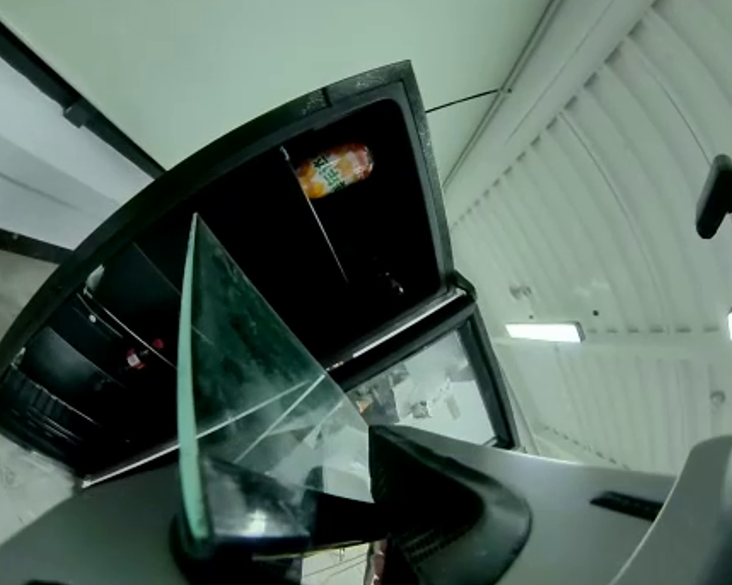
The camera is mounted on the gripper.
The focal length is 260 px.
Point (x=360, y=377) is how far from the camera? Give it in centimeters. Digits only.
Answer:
38.7
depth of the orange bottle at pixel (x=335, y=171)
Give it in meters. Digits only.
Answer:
0.337
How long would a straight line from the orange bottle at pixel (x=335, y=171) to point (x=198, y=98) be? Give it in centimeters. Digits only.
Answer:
75.7
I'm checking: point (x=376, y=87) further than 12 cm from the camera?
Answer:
yes
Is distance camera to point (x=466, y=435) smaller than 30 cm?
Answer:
no
